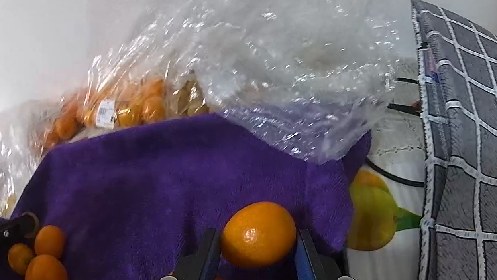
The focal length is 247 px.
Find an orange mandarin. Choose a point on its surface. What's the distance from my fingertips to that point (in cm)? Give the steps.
Where the fingertips would meet: pixel (258, 240), depth ~ 12.9 cm
Orange mandarin: pixel (259, 235), depth ~ 10.6 cm
Ahead = object depth - fingertip depth = 10.6 - 12.9 = -2.3 cm
Right of the fingertips ~ 0.0 cm
Down from the fingertips ~ -0.9 cm
Total distance = sqrt(ahead**2 + right**2 + down**2) = sqrt((-2.3)**2 + 0.0**2 + (-0.9)**2) = 2.5 cm
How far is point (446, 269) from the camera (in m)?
0.093
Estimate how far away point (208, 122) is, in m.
0.193
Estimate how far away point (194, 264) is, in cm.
8.7
